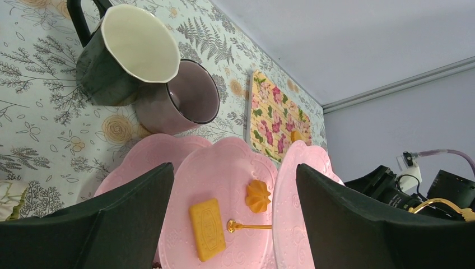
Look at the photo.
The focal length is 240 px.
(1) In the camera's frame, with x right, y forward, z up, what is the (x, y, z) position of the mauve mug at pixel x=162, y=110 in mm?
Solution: (-94, 298, 33)
